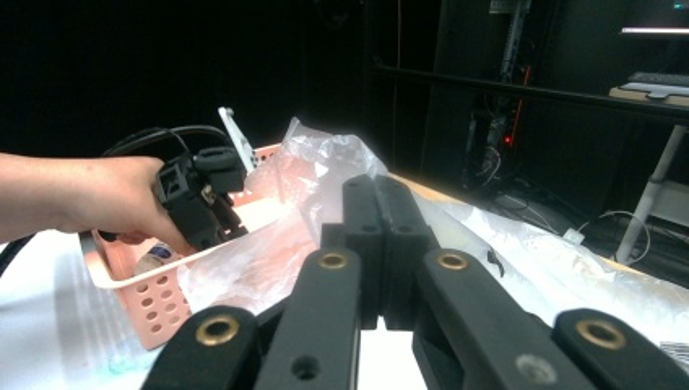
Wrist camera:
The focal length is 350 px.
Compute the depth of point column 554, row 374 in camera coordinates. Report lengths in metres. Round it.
0.05
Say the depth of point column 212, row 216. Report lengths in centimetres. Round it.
31
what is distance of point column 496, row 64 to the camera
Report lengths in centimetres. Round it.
180
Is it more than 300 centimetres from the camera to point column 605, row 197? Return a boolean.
False
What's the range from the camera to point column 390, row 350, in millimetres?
298
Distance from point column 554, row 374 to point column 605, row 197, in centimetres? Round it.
183
